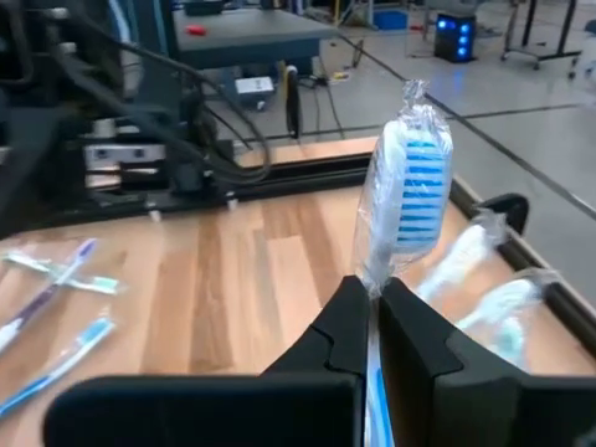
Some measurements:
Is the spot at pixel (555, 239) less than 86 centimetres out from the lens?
No.

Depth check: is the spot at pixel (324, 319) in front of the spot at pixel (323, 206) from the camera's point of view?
Yes.

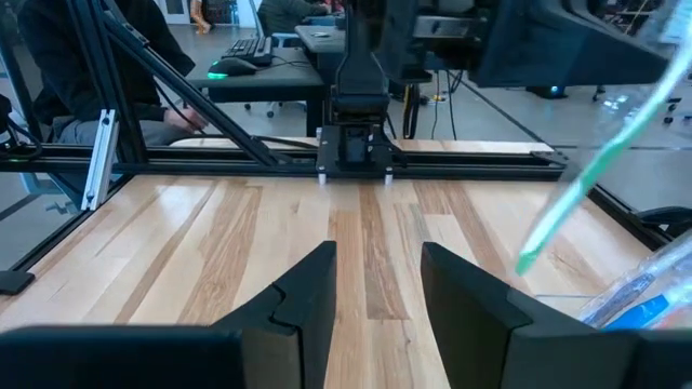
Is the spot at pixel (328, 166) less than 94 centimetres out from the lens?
Yes.

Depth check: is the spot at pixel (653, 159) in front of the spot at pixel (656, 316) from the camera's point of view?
No.

